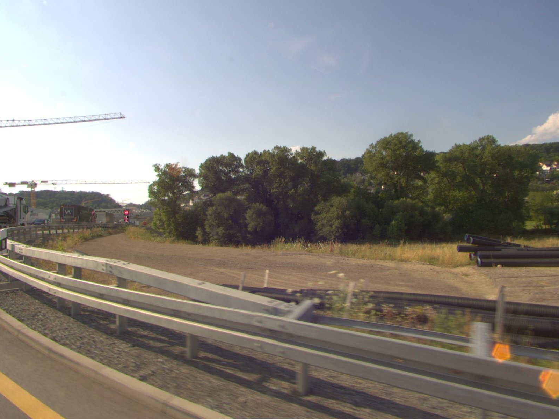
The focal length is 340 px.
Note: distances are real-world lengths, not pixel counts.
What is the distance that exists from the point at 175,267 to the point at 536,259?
1525 cm

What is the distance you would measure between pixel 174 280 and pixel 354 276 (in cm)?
679

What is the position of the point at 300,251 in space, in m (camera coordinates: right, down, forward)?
(1.47, 2.82, 23.99)

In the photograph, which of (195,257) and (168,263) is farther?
(195,257)

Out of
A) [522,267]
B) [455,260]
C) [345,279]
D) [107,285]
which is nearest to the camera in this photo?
[107,285]

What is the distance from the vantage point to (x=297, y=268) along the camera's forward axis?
14873 mm

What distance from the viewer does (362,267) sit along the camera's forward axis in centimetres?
1591

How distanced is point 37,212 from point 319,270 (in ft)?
231

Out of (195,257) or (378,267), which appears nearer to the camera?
(378,267)

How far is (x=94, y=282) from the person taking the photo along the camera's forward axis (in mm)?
9499

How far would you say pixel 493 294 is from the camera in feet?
35.6

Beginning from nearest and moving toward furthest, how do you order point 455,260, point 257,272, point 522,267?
point 257,272 → point 522,267 → point 455,260

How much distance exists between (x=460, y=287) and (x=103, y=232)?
4030cm

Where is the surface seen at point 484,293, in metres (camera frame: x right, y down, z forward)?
(6.34, 2.53, 10.99)

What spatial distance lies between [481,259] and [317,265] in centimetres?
709

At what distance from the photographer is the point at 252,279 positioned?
479 inches

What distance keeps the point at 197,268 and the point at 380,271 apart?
780 cm

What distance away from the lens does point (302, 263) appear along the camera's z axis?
16.6 metres

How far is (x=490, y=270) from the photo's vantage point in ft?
48.8

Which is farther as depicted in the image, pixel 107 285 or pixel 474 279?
pixel 474 279

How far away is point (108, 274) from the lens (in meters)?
4.41

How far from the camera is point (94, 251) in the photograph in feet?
67.8

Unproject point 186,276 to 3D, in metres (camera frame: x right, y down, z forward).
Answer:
(-3.48, 2.38, 12.51)
